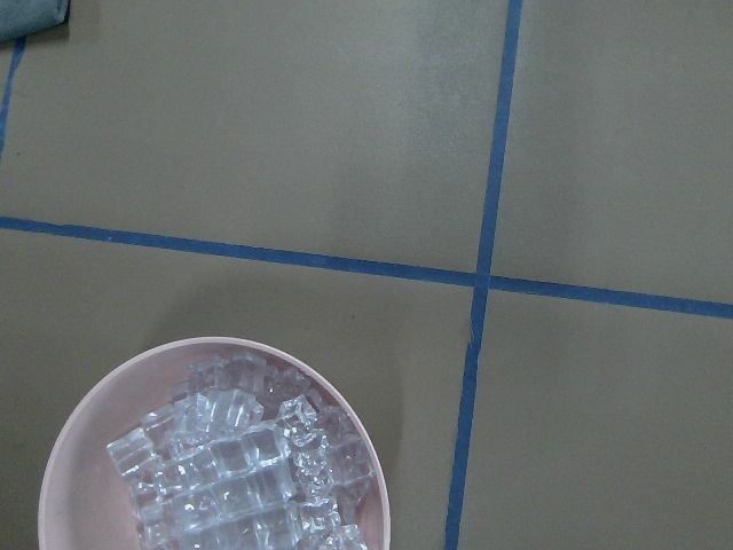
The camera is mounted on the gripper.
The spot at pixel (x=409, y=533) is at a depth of 37.4cm.
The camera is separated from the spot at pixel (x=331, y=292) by 39.7cm.
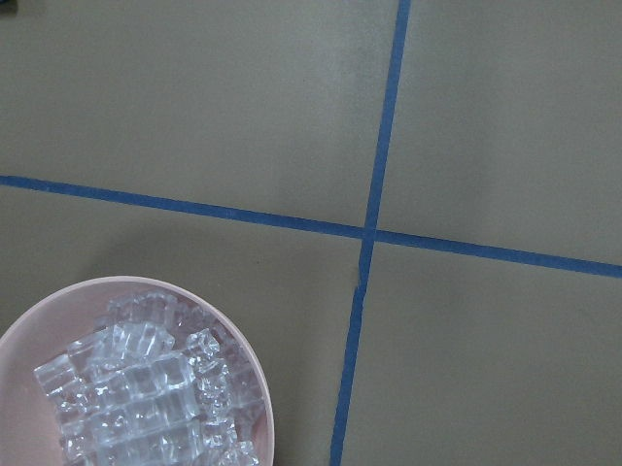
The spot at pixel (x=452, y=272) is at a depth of 37.4cm.
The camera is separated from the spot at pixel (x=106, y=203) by 40.1cm.
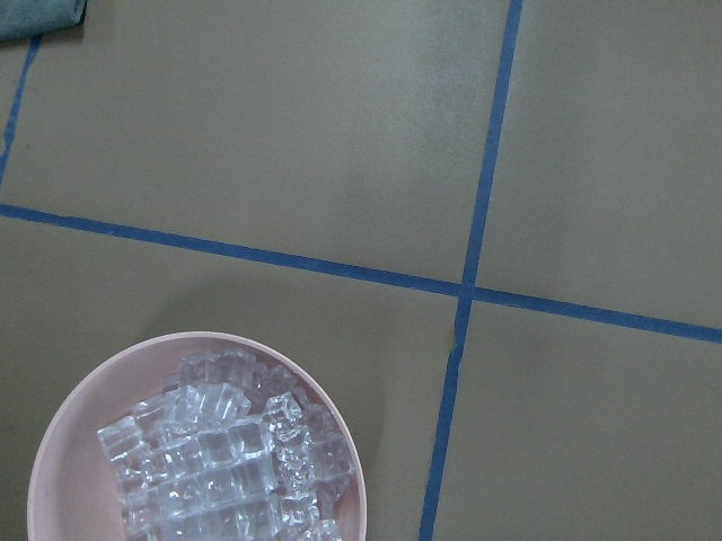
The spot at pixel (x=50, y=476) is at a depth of 31.9cm.
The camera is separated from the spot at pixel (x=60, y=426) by 31.7cm.
